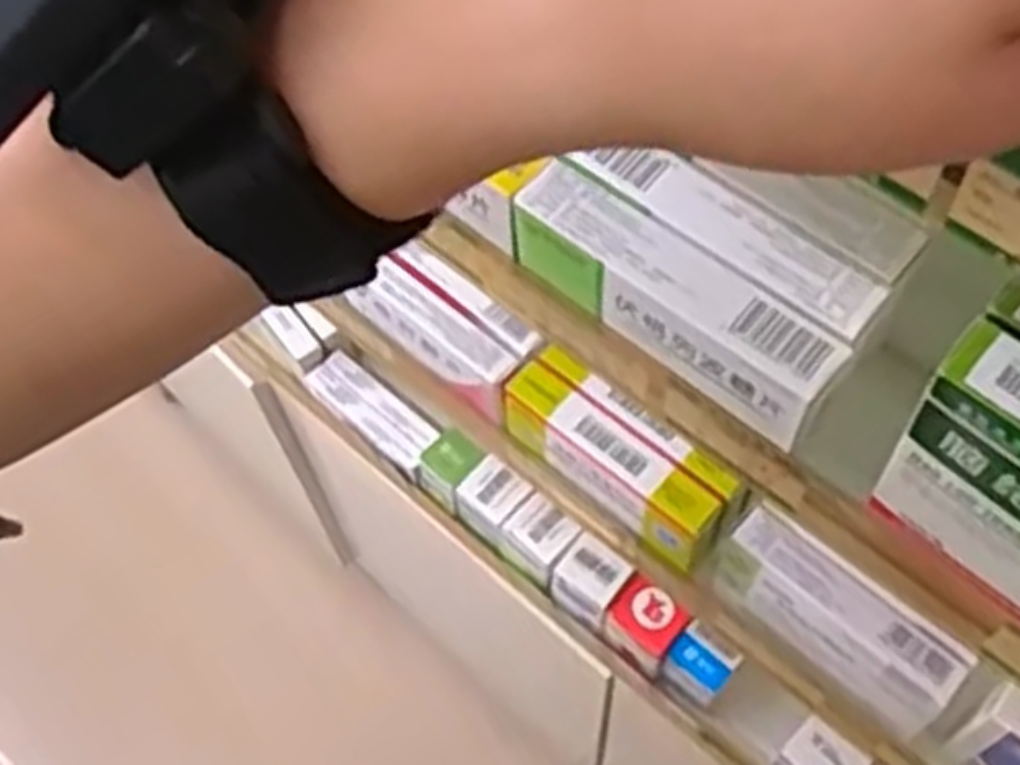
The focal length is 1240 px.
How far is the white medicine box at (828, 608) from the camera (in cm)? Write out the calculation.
Opposite edges: (731, 532), (949, 707)
True span ~ 12.5 cm
Span in pixels = sqrt((949 - 731)**2 + (707 - 532)**2) = 280 px
Depth = focal length * true span / span in pixels = 1240 * 12.5 / 280 = 55.4 cm
